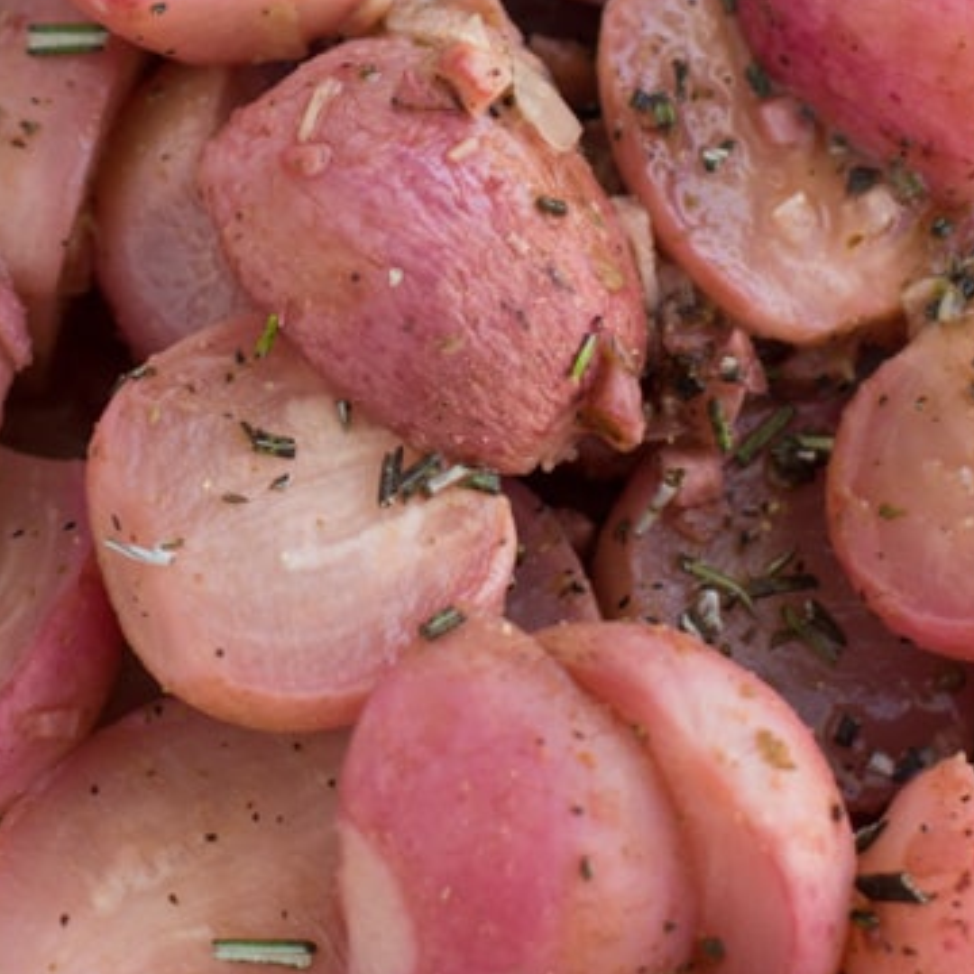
Query: Measure how far the quartered radish near (501,859) and the browned radish piece near (439,239) are from each other. Answer in a sentence.
Result: The distance separating the quartered radish near (501,859) and the browned radish piece near (439,239) is roughly 37mm.
Query: How far back from the lens is the spot at (745,361)? Answer in a sentence.
Result: The distance from the camera to the spot at (745,361) is 247mm.
Query: I need the actual distance from the spot at (542,726) to the spot at (288,171), not the on-screen one. Answer in a sentence.
Result: In the real scene, the spot at (542,726) and the spot at (288,171) are separated by 37mm, point to point.
Query: Determine whether the quartered radish near (501,859) is positioned at a distance of less than 400mm from the camera.
Result: yes
Query: Is the spot at (802,583) more than 100mm from where the picture was taken?
Result: yes
